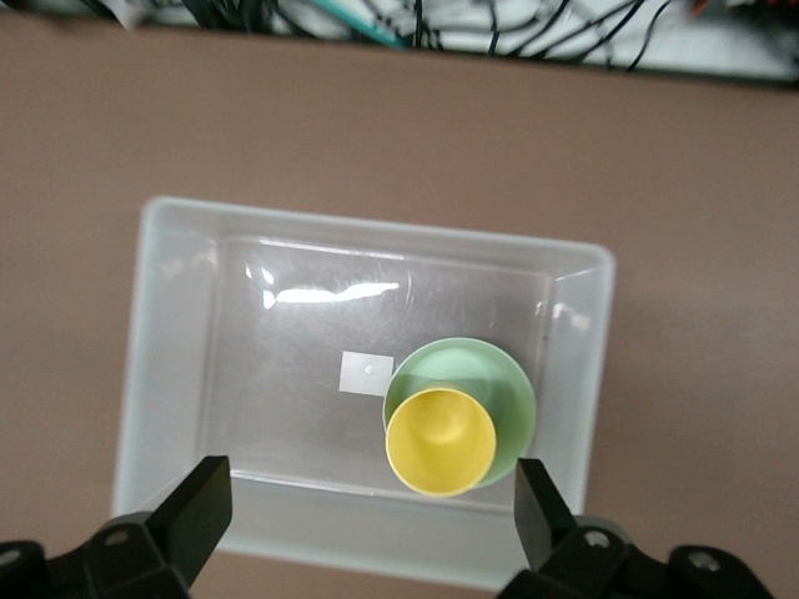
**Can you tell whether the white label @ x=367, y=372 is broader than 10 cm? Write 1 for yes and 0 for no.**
0

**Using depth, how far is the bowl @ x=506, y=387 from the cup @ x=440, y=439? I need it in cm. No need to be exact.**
7 cm

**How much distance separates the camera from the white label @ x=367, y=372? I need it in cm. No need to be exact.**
43 cm

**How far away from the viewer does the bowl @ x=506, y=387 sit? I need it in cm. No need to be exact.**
40 cm

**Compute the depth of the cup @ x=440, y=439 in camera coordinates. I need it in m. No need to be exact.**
0.37 m

